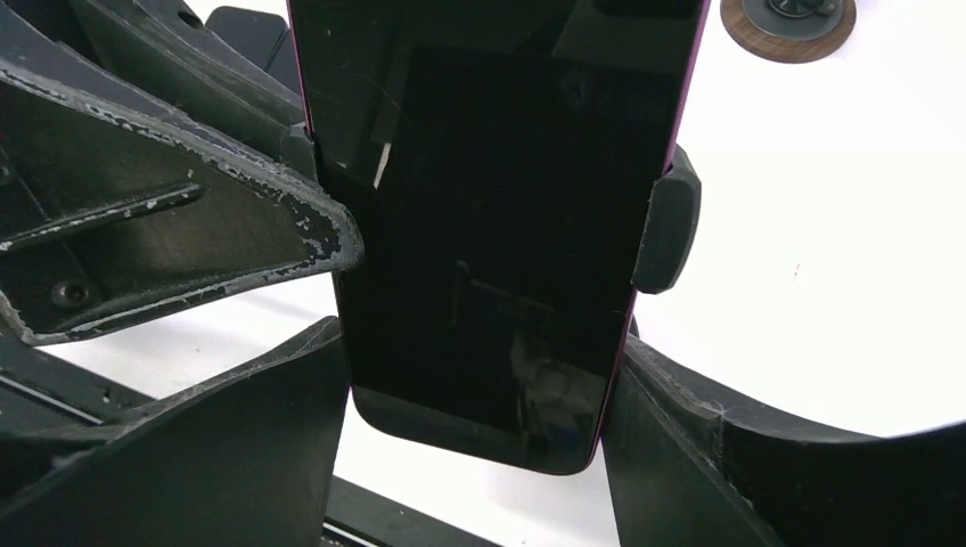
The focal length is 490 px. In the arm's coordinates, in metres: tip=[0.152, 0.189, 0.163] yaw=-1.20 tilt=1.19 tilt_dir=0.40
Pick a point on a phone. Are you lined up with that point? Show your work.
Phone: at (512, 97)
Where the gripper would land, going straight down: (471, 331)
Gap right in the image ~ 0.015 m
Gap up in the image ~ 0.025 m
Image right, in the arm's axes = (cos(yaw), sin(yaw)) = (cos(-1.20), sin(-1.20)) = (0.362, -0.932)
Image up, in the arm's axes = (-sin(yaw), cos(yaw)) = (0.932, 0.362)
Move = gap right * image right + gap up * image up = 0.015 * (0.362, -0.932) + 0.025 * (0.932, 0.362) = (0.029, -0.005) m
Target = tip + move = (0.152, 0.189) + (0.029, -0.005) = (0.181, 0.184) m
Distance to move = sqrt(0.029**2 + (-0.005)**2) = 0.029 m
Lined up (within 0.02 m)? 0.029 >= 0.02, so no
